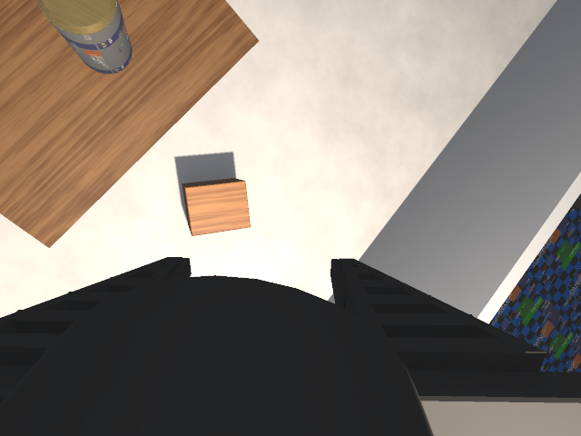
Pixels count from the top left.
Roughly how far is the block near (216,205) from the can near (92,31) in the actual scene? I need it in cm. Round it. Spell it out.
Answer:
eighteen centimetres
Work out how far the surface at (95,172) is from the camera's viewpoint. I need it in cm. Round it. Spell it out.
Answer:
thirty-nine centimetres
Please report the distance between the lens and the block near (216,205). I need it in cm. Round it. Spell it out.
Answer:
thirty-seven centimetres
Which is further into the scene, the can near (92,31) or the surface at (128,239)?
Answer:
the surface at (128,239)
